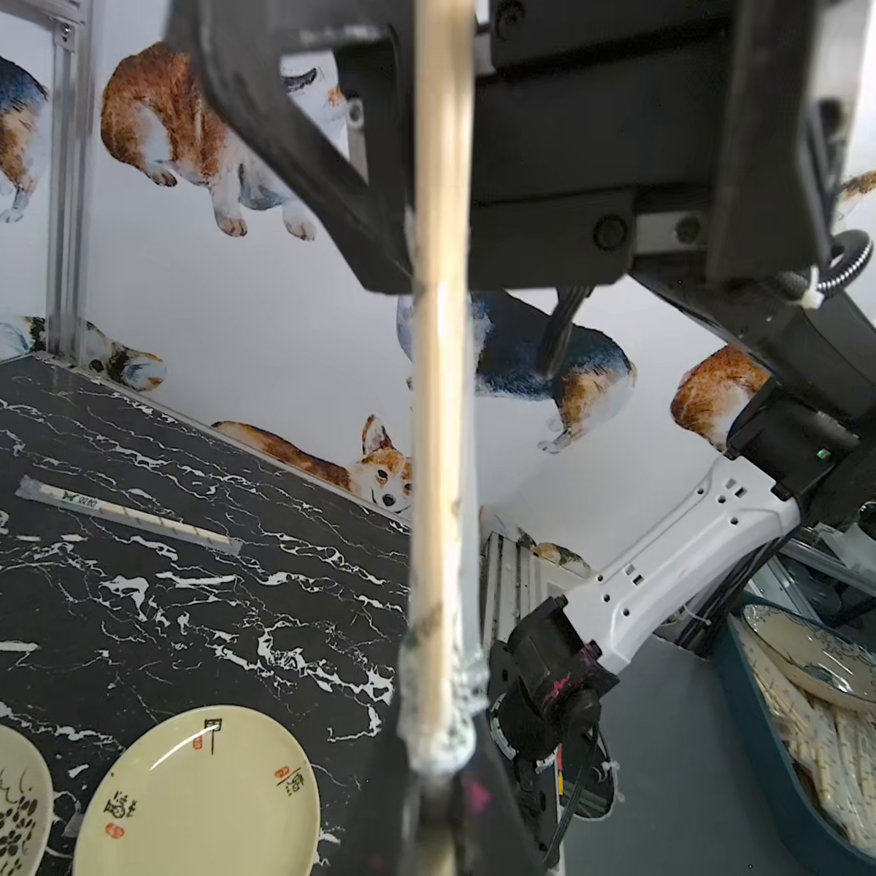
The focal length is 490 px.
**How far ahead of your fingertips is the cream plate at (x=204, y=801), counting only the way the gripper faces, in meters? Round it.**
0.14 meters.

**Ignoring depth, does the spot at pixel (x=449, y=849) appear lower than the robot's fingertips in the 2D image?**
Yes.

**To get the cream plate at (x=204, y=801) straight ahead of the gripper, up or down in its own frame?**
Down.

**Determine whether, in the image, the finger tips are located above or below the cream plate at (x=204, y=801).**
Above.

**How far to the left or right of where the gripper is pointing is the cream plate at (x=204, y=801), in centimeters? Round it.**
Left: 16 centimeters.

